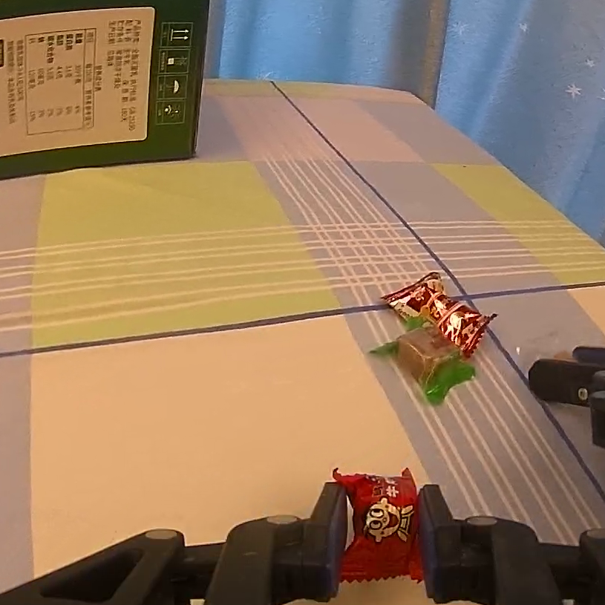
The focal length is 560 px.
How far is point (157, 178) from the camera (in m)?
0.32
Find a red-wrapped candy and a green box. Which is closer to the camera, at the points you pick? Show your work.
Red-wrapped candy: at (384, 543), depth: about 14.1 cm
Green box: at (47, 77), depth: about 26.5 cm
Compare the depths: 14.1 < 26.5
Closer: red-wrapped candy
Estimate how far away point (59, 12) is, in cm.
24.2
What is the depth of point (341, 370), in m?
0.24
